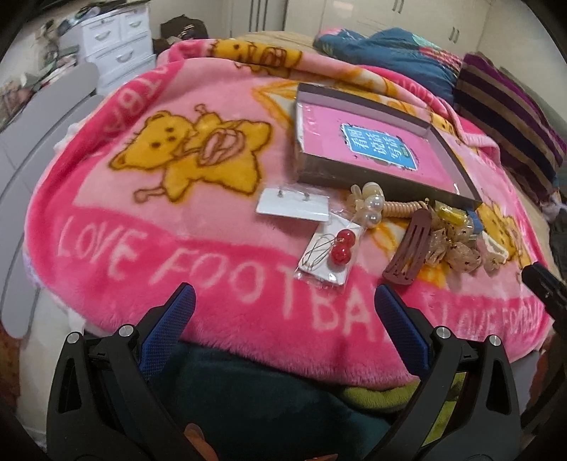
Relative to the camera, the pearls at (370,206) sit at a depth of 0.195 m.
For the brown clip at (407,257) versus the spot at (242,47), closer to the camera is the brown clip at (407,257).
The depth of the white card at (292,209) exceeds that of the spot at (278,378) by 0.076 m.
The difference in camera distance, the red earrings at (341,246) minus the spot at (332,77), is -0.259 m.
